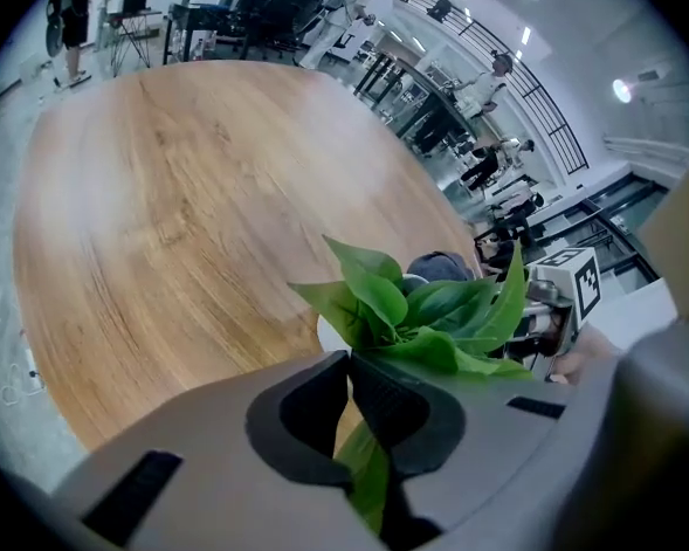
Operator: Less than 38 cm from the camera: is that where the small white flower pot at 324,337 is?
[1] No
[2] Yes
Robot: [2] Yes
Operator: What's the depth to the spot at 246,257?
[1] 5.4 cm
[2] 17.7 cm
[3] 8.0 cm
[4] 11.9 cm
Robot: [2] 17.7 cm
Operator: Find the distance between the small white flower pot at 324,337 and the spot at 369,122.
[1] 142.4 cm
[2] 68.6 cm
[3] 98.9 cm
Robot: [2] 68.6 cm
Operator: Do you think the spot at 295,170 or the spot at 345,183 is closer to the camera?
[1] the spot at 345,183
[2] the spot at 295,170
Robot: [2] the spot at 295,170
Operator: Estimate depth: the spot at 461,245.
[1] 27.0 cm
[2] 54.0 cm
[3] 6.7 cm
[4] 13.5 cm
Robot: [2] 54.0 cm
Operator: How long would a straight line from the spot at 391,233 to the spot at 246,257 be?
[1] 25.8 cm
[2] 52.3 cm
[3] 12.8 cm
Robot: [1] 25.8 cm
Operator: Is the spot at 391,233 in excess of 10 cm from the lens?
[1] Yes
[2] No
Robot: [1] Yes
Operator: Say the depth of the spot at 369,122.
[1] 88.1 cm
[2] 15.4 cm
[3] 49.2 cm
[4] 27.5 cm
Robot: [3] 49.2 cm
